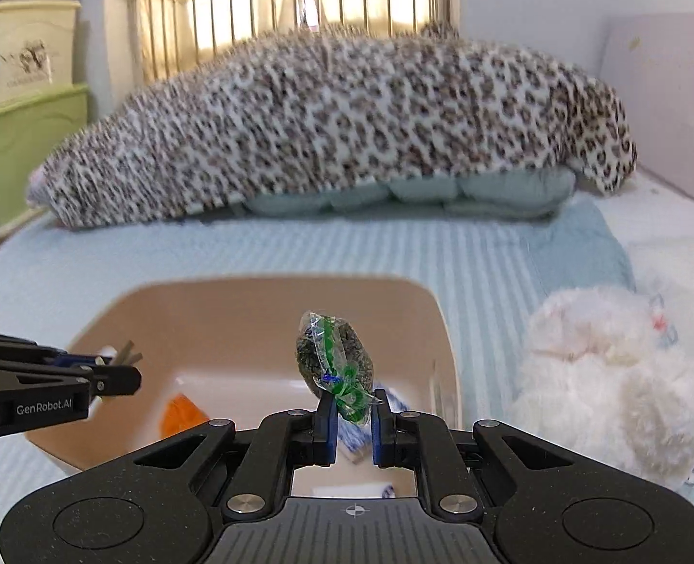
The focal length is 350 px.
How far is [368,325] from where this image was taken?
30.2 centimetres

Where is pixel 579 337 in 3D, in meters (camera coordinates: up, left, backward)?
(-0.039, -0.182, -0.239)

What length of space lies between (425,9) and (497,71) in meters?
1.38

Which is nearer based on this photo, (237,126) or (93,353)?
(93,353)

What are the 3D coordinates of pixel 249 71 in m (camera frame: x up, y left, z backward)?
(0.420, 0.192, -0.609)

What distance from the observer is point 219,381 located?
1.133 feet

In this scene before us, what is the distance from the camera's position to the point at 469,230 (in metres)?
0.60

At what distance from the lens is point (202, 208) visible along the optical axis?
27.67 inches

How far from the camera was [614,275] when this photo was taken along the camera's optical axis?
1.406 ft

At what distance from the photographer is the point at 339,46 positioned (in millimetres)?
624

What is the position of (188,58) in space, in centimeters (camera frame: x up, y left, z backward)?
(129.7, 89.7, -162.3)

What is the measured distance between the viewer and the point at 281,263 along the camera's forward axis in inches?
21.92

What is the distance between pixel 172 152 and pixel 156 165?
53 mm

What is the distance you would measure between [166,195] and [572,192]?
846 millimetres

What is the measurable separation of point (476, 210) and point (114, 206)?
0.81m

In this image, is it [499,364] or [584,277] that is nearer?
[499,364]

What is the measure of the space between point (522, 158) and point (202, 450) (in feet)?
2.07

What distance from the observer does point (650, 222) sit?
1.564 feet

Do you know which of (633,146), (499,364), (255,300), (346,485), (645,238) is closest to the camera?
(346,485)

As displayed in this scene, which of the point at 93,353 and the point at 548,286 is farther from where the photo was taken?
the point at 548,286

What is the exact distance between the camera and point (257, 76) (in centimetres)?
60.0

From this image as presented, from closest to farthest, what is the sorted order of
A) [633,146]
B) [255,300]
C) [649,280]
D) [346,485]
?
[346,485] → [255,300] → [649,280] → [633,146]

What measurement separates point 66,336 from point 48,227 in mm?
789
